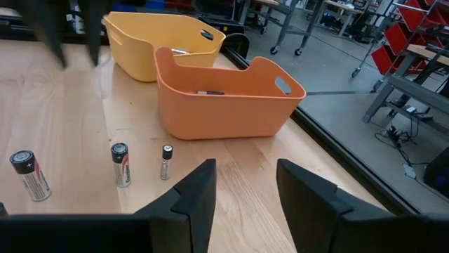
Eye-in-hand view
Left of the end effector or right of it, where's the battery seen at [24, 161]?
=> The battery seen at [24, 161] is positioned to the gripper's left.
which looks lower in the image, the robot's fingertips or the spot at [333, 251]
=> In the image, the spot at [333, 251] appears lower than the robot's fingertips.
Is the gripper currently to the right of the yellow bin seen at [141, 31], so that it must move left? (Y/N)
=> Y.
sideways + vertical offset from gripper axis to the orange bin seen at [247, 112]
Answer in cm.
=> To center the orange bin seen at [247, 112] on the tool axis, the gripper moves 1.6 centimetres to the right and 2.8 centimetres down.
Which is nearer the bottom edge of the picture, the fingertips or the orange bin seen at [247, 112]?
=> The fingertips are closer to the bottom edge than the orange bin seen at [247, 112].
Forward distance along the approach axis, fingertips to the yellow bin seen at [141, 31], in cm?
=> The axial distance from the jaws to the yellow bin seen at [141, 31] is 39.8 centimetres.
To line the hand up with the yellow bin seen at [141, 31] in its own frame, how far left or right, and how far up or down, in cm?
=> The sideways and vertical offset from the gripper's axis to the yellow bin seen at [141, 31] is 18.2 centimetres to the left and 7.5 centimetres up.
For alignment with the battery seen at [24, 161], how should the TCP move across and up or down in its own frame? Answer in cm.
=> The alignment correction needed for the battery seen at [24, 161] in the gripper frame is 16.4 centimetres to the left and 2.9 centimetres down.
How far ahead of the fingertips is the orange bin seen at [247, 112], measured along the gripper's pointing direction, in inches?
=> In the pointing direction, the distance still to close between the jaws and the orange bin seen at [247, 112] is 7.2 inches.
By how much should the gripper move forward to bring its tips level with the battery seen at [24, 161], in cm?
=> The axial distance from the jaws to the battery seen at [24, 161] is 5.6 centimetres.
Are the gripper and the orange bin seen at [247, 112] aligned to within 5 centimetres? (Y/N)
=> Y.
